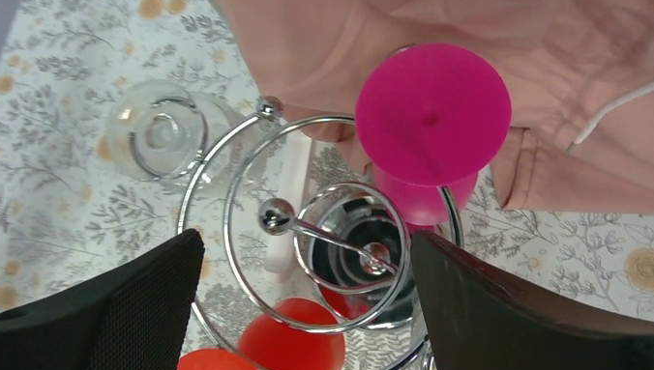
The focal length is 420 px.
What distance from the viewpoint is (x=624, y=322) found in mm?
70

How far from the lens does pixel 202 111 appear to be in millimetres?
220

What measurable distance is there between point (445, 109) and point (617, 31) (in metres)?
0.096

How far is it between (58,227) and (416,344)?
512mm

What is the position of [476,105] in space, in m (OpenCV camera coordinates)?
(0.073, -0.039, 0.209)

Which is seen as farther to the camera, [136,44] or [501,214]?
[136,44]

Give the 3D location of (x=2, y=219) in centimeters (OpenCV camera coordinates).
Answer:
(-44.8, 4.8, 55.2)

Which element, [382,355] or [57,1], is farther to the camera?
[57,1]

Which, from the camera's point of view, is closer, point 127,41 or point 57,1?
point 127,41

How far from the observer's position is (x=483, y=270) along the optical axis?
0.340 ft

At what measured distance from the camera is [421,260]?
0.140 metres

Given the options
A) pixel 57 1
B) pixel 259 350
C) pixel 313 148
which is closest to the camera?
pixel 259 350

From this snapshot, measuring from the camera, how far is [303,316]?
0.338 metres

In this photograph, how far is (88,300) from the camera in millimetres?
80

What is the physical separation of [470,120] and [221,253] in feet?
1.147

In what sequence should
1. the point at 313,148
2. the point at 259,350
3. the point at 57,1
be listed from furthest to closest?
1. the point at 57,1
2. the point at 313,148
3. the point at 259,350

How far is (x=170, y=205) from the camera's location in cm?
50.2

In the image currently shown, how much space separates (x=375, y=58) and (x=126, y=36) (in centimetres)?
45.3

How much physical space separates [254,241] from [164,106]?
27.1 cm

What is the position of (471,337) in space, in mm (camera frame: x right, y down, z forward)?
(33, 35, 98)

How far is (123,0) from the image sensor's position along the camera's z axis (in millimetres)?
572

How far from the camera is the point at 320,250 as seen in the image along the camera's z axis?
446 millimetres

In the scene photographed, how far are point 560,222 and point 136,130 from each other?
15.22 inches
